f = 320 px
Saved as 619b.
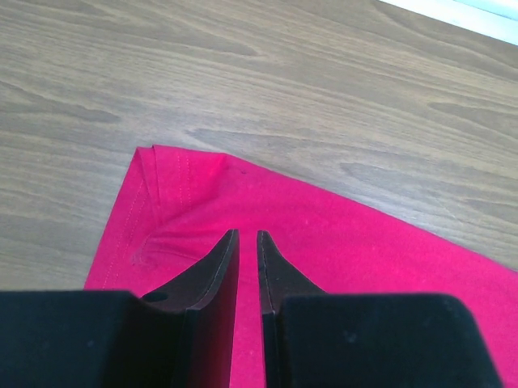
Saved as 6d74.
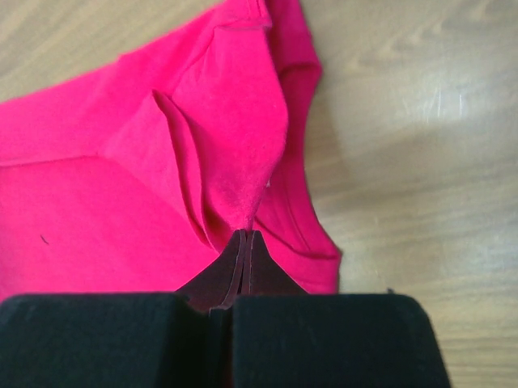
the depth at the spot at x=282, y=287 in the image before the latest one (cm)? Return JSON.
{"value_cm": 8.1}
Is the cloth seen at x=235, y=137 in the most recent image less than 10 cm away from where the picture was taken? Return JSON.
{"value": false}
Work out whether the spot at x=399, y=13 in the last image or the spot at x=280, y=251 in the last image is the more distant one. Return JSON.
{"value": "spot at x=280, y=251 in the last image"}
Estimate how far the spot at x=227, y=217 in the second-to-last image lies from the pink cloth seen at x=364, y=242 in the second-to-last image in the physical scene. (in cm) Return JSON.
{"value_cm": 11.0}
